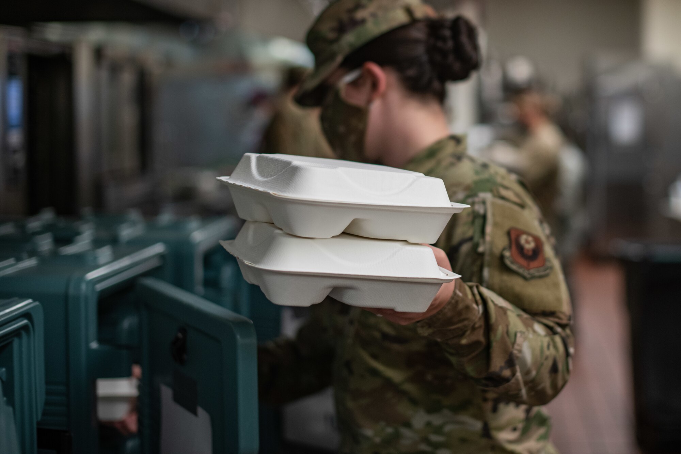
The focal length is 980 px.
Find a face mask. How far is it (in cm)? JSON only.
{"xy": [344, 124], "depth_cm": 123.2}
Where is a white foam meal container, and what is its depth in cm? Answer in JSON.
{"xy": [340, 198], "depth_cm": 90.3}
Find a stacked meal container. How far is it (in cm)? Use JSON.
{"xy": [339, 231], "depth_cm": 91.7}
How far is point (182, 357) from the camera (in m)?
1.095
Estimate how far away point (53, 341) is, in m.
1.135
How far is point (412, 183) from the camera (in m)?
0.930
